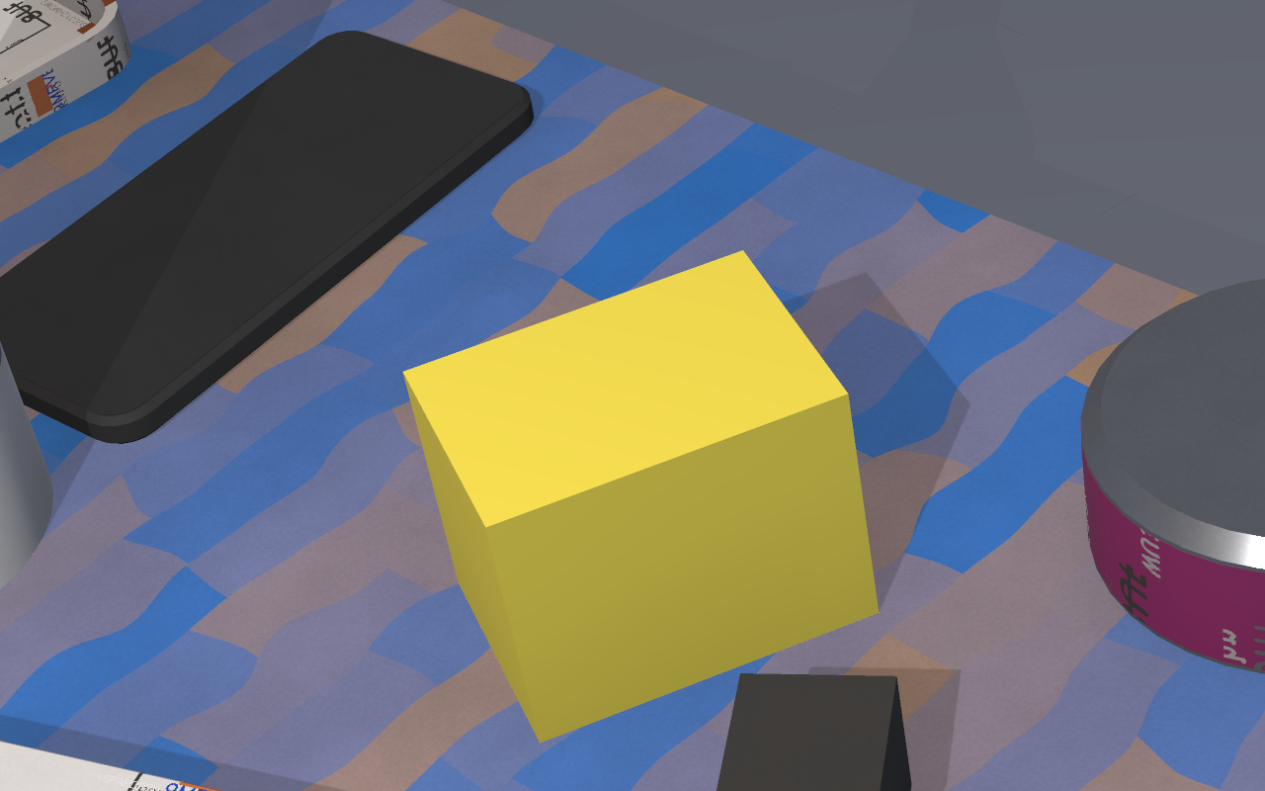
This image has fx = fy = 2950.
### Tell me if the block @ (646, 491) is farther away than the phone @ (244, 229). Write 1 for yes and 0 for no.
0

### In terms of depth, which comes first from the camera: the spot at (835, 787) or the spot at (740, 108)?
the spot at (835, 787)

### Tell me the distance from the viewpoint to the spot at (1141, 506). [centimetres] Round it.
55 cm

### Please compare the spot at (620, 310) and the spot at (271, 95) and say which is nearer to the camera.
the spot at (620, 310)

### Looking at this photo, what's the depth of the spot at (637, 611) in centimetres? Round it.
56 cm

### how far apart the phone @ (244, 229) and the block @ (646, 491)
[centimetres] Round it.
19 cm

